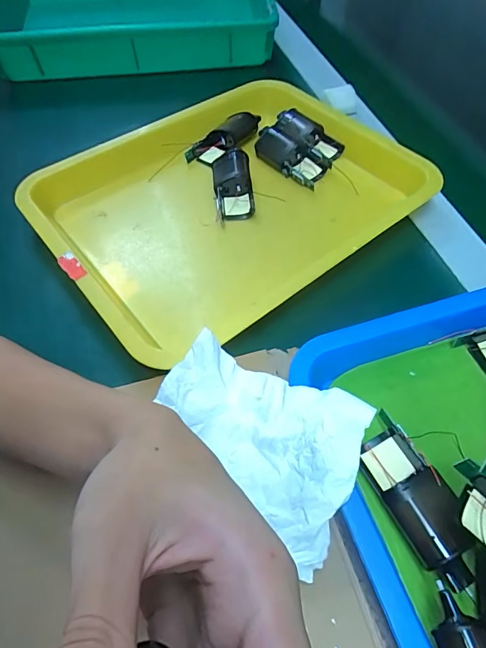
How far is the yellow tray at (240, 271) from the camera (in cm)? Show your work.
Edges: (121, 345), (406, 147)
Actual size ≈ 33.6 cm
Apparent size = √((406 - 121)² + (345 - 147)²) = 347 px
Focal length ≈ 410 px
Distance from the camera = focal length × actual size / apparent size = 410 × 33.6 / 347 = 39.7 cm
